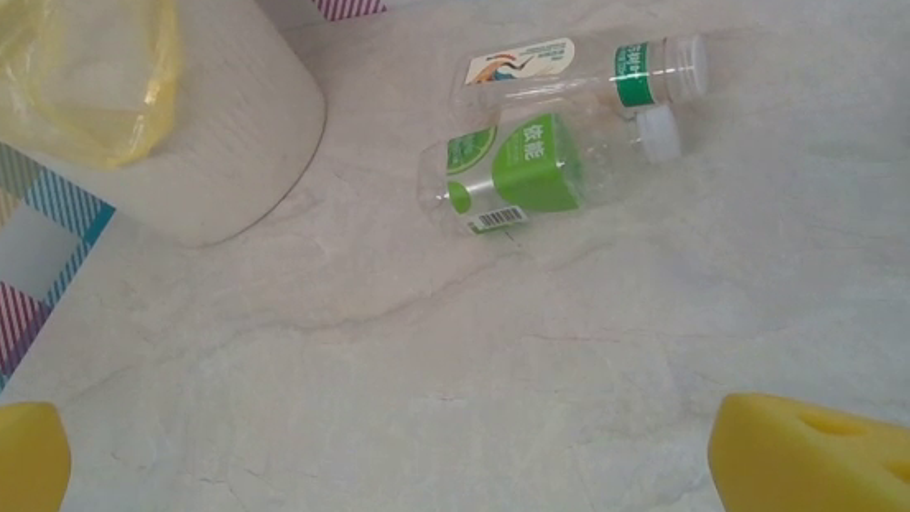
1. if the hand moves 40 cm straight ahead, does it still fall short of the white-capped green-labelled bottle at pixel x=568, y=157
nope
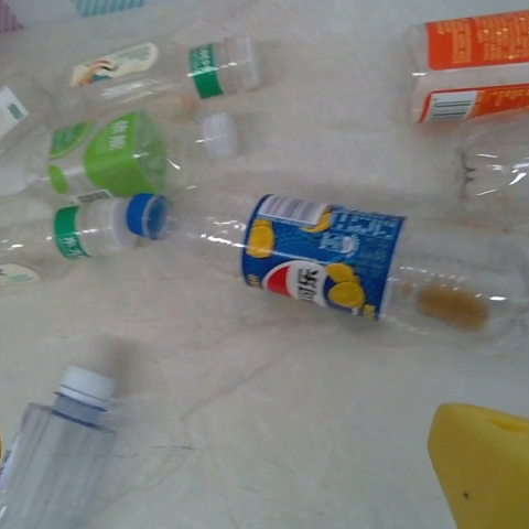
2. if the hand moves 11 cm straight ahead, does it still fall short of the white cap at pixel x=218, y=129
yep
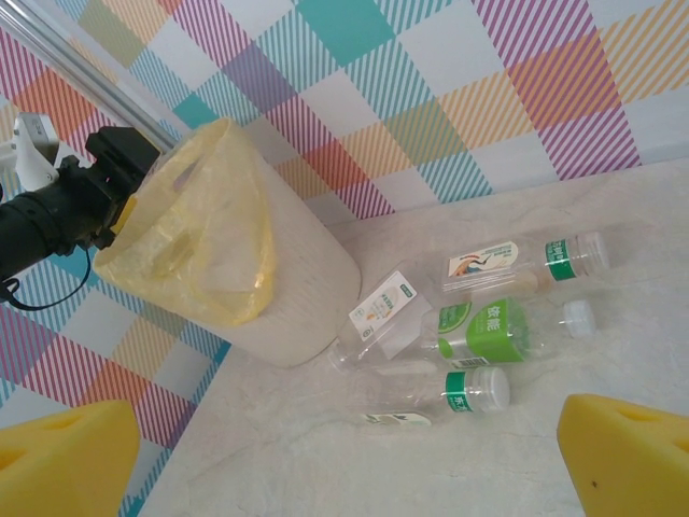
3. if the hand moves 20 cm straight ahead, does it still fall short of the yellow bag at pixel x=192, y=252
yep
